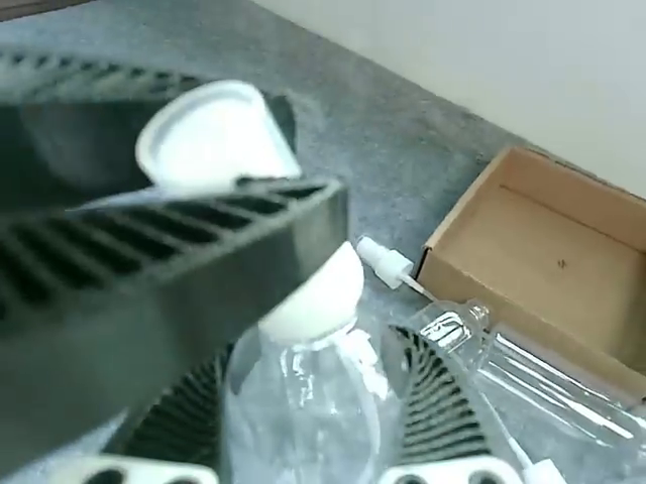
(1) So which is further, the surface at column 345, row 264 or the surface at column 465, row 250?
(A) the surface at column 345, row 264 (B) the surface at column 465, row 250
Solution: B
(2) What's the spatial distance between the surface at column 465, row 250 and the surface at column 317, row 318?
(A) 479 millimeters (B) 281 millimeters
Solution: B
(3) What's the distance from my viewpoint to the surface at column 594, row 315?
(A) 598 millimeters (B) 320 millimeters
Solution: B
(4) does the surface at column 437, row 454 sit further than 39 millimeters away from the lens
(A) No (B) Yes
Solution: B
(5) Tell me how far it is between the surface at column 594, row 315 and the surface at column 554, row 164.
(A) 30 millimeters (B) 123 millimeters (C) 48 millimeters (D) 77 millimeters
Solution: B
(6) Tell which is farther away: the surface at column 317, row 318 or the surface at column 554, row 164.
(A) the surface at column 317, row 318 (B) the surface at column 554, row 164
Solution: B
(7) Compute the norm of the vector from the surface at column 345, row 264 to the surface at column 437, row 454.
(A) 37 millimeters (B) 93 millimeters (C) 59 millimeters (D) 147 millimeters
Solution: A
